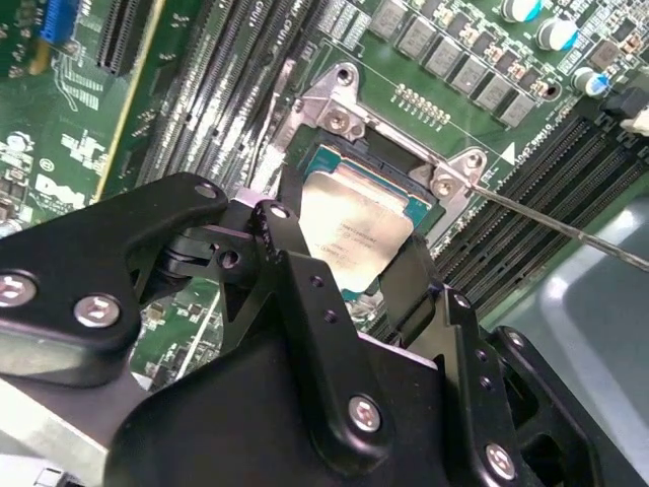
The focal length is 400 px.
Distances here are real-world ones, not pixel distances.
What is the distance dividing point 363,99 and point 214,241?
0.074 m

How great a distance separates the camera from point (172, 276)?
98 millimetres

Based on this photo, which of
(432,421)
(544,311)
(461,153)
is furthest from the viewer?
(544,311)

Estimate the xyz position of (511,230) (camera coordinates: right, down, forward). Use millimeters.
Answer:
(77, -4, 162)

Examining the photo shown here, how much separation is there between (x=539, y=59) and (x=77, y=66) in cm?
15.6

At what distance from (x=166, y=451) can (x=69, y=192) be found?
0.487 ft

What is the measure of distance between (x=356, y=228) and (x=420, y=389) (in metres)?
0.071

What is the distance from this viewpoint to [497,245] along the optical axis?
16.6cm

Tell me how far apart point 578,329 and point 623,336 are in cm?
1.7

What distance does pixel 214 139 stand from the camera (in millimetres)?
147

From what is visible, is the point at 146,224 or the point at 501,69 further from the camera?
the point at 501,69

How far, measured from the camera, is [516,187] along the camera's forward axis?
0.153 m

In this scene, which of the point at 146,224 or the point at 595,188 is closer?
the point at 146,224

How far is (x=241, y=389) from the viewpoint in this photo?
0.064 metres

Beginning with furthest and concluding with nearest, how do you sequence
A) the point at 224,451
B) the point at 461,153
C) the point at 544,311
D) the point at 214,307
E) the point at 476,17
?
the point at 214,307 → the point at 544,311 → the point at 461,153 → the point at 476,17 → the point at 224,451

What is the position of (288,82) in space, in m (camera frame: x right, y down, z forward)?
(-0.012, -0.054, 0.136)

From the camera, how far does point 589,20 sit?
123 millimetres

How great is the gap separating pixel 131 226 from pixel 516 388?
10.1 cm

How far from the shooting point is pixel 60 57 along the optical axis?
0.136 m

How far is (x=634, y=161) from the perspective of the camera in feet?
0.469

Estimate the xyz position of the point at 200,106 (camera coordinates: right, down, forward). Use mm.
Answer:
(-43, -48, 141)

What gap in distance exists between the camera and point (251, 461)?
55 mm

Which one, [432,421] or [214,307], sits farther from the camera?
[214,307]
